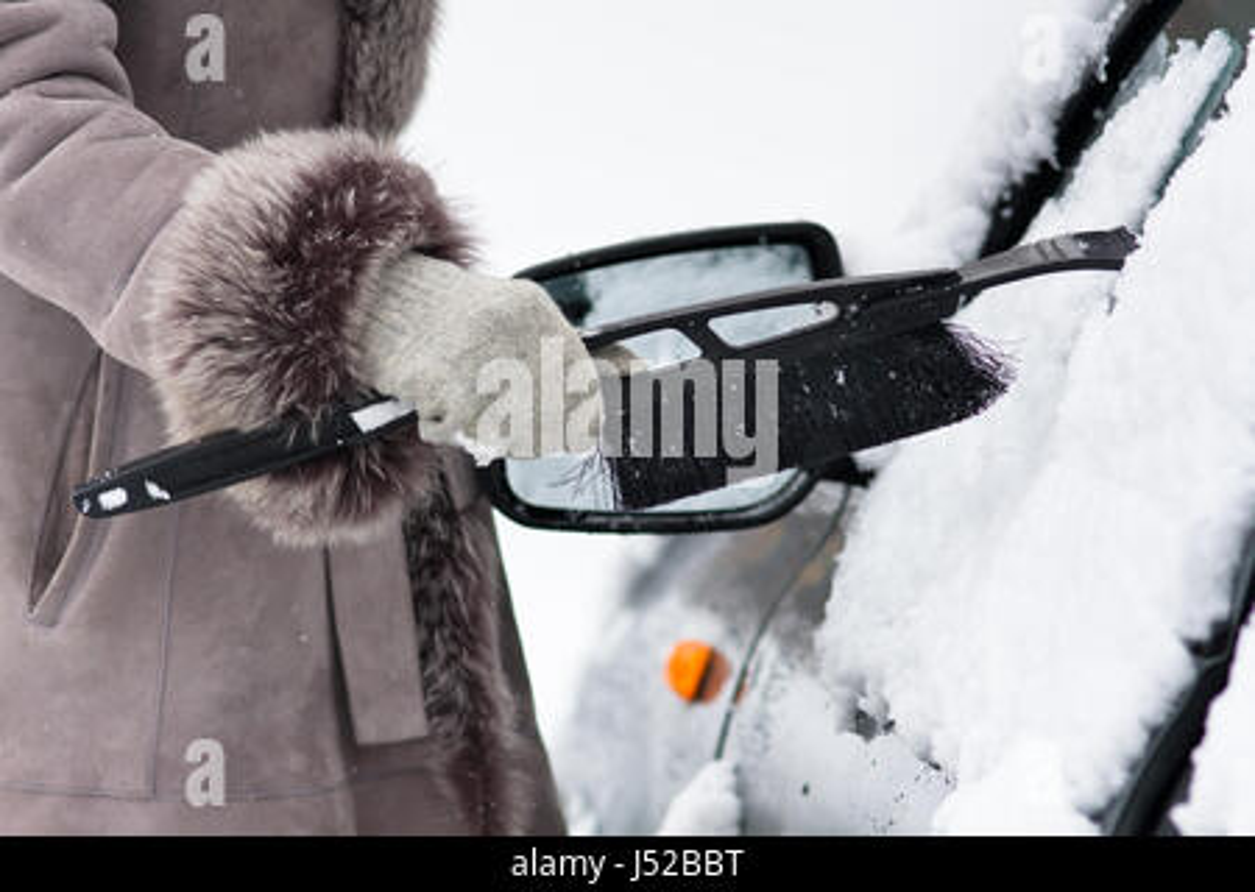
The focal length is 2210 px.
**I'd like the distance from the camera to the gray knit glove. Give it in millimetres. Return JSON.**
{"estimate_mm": 968}

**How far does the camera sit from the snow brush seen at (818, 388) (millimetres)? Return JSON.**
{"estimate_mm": 1086}

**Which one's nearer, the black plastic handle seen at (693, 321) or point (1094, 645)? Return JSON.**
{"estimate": "point (1094, 645)"}

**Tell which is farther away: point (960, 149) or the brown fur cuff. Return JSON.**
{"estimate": "point (960, 149)"}

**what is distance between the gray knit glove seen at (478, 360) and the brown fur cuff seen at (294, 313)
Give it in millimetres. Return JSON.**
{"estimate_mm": 114}

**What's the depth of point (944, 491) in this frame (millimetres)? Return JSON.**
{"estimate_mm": 1118}

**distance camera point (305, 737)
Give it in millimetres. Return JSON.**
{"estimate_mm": 1254}

